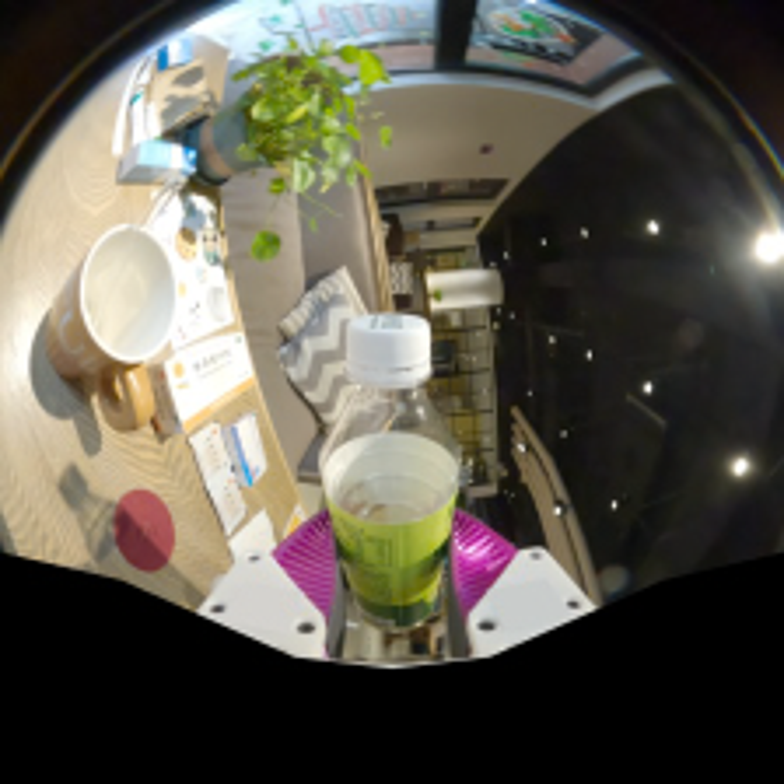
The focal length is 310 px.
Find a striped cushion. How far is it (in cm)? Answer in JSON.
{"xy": [313, 362], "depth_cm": 109.2}
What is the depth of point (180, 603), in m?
0.206
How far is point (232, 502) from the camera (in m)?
0.368
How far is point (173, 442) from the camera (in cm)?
27.7
